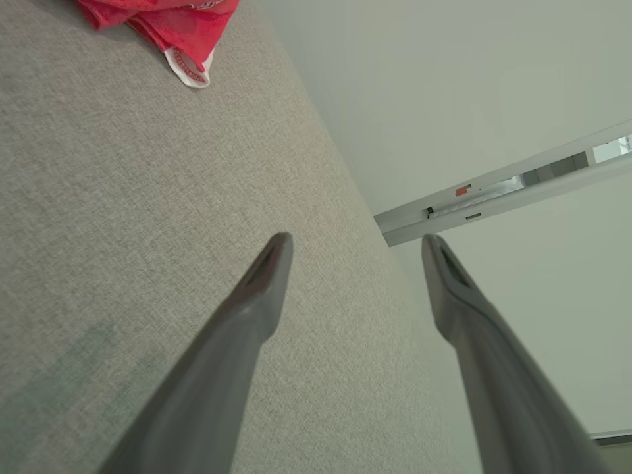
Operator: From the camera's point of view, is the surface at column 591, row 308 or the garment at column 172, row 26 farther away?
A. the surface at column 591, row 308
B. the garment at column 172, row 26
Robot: A
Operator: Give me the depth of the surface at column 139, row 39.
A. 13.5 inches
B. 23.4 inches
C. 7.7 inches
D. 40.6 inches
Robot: C
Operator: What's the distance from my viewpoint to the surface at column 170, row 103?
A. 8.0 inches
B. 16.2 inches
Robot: A
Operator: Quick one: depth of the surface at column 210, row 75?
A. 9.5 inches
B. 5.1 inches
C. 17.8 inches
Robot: A
